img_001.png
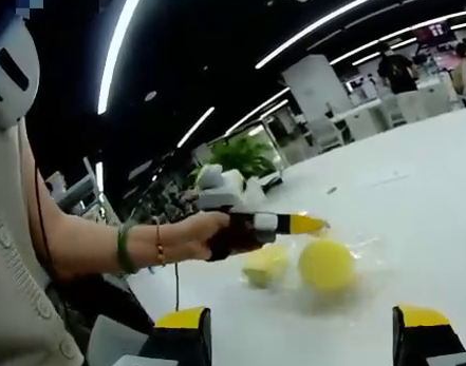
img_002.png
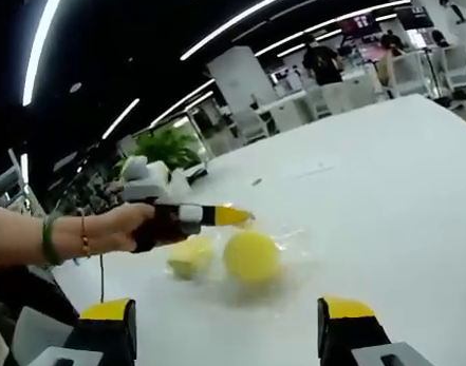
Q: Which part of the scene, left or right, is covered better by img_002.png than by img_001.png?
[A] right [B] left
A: [A] right
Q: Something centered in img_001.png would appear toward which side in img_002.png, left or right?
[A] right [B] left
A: [B] left
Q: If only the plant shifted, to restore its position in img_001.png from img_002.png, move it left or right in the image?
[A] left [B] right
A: [B] right
